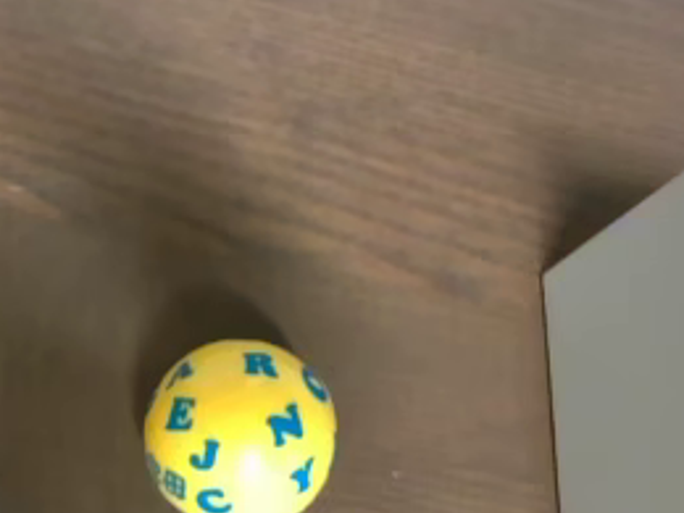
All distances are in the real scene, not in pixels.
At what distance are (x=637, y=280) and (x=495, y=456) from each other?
8.8 cm

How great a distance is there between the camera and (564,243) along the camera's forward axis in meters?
0.419

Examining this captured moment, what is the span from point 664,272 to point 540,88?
0.157m

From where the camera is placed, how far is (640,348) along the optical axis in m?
0.330

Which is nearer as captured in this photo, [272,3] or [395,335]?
[395,335]

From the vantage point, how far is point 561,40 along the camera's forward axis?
1.551ft

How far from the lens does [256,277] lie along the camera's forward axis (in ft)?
1.186

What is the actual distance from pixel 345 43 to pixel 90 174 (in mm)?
147

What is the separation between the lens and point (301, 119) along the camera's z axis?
402 mm

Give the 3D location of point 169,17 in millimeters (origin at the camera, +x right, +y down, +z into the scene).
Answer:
(-83, -115, 403)

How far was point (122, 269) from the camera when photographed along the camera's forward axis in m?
0.343

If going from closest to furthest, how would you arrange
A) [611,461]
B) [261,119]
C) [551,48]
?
[611,461], [261,119], [551,48]

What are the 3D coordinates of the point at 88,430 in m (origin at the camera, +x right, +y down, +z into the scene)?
(-0.096, 0.066, 0.312)

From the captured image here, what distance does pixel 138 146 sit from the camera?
0.369 metres

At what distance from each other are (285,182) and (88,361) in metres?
0.121

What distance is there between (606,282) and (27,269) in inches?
8.93

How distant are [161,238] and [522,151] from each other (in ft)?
0.596

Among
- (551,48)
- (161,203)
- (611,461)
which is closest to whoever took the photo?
(611,461)

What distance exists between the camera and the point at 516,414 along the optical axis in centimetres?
37.5

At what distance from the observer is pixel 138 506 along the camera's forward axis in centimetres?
30.7

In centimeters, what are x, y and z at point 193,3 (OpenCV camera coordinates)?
(-7.3, -12.3, 41.1)

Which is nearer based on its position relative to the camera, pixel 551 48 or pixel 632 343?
pixel 632 343
